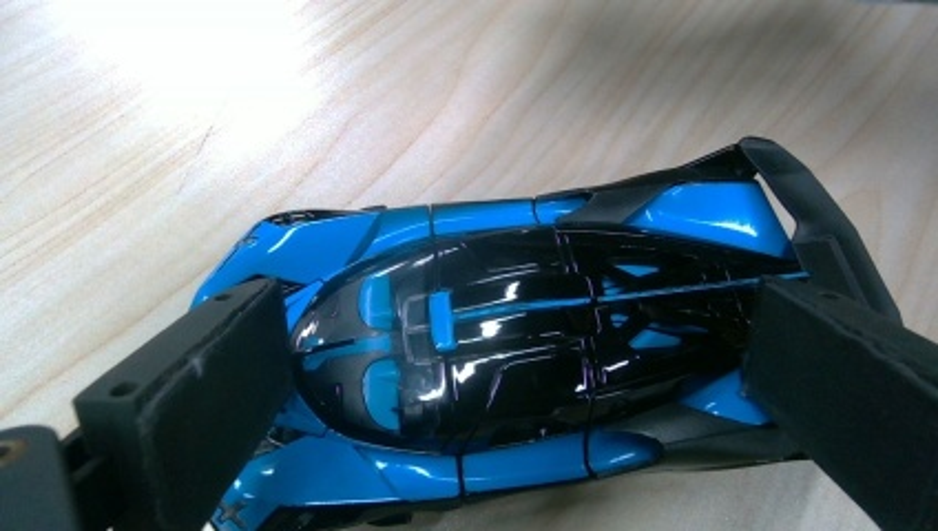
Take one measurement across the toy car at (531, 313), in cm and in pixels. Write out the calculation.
Physical size ≈ 6.1 cm
Edge pixels: (514, 199), (558, 481)
Size in the image = sqrt((558 - 514)^2 + (481 - 199)^2) = 285 px
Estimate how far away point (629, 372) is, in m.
0.091
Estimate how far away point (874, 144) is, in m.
0.153
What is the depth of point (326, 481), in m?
0.088
